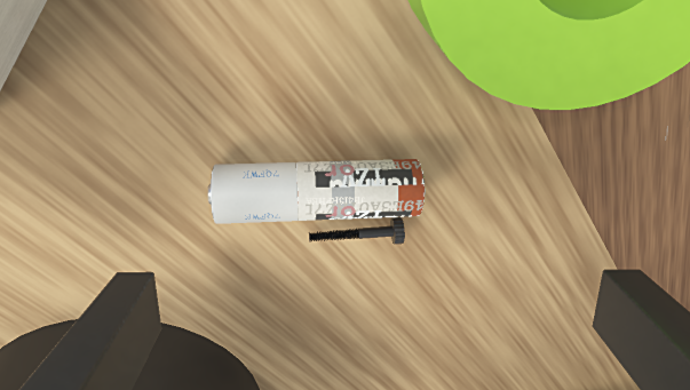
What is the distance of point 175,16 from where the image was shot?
0.108 m

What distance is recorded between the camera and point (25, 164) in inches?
4.84

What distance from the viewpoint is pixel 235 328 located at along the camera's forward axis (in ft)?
0.535

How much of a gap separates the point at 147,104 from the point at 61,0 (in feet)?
0.088

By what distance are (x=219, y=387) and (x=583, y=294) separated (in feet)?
0.384

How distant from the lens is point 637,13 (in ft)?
0.326

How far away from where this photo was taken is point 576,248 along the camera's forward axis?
16.0 cm

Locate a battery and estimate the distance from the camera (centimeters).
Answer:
[316, 190], 12.1 centimeters

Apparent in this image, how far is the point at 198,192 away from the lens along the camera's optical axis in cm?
13.3

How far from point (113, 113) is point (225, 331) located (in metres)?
0.077

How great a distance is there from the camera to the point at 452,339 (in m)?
0.178

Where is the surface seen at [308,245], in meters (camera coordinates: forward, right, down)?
(0.147, -0.011, 0.014)

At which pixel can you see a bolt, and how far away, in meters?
[365,232], 0.141 meters

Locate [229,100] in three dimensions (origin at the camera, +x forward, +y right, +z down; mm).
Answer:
(120, -27, -22)

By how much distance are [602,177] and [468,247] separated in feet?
0.135

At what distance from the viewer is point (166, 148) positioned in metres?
0.125
